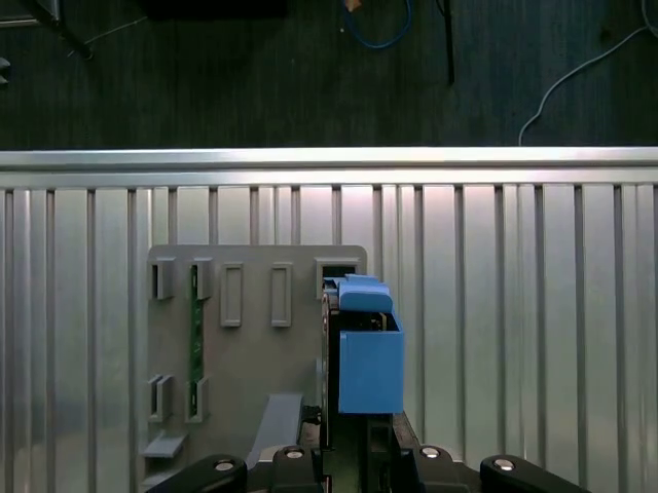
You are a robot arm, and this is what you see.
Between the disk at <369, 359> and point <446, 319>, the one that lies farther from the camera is point <446, 319>.
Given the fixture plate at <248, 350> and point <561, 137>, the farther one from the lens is point <561, 137>.
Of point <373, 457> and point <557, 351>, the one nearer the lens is point <373, 457>.
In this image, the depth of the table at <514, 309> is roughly 39.4 centimetres.
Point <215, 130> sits 121.9 centimetres from the camera.
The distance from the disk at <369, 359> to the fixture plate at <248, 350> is 28.3 centimetres.
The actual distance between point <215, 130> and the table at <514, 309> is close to 106.3 centimetres.
